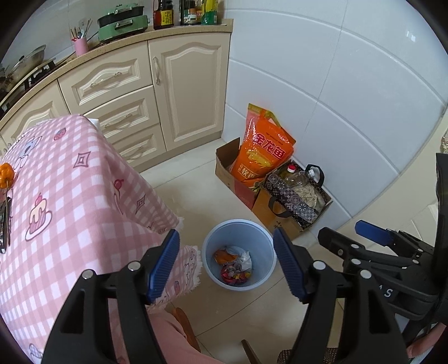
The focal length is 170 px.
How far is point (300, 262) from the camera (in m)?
0.077
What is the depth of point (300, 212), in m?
0.608
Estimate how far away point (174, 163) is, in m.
1.062
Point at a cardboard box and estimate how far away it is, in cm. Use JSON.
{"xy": [224, 172], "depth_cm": 88.7}
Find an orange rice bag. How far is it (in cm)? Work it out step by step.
Pixel: (263, 151)
Endpoints: (241, 143), (290, 156)
Span in pixels = √((290 - 241)² + (156 - 143)²) = 51 px
Physical span ≈ 24.0 cm
Depth = focal length × physical span / span in pixels = 170 × 24.0 / 51 = 80.0 cm
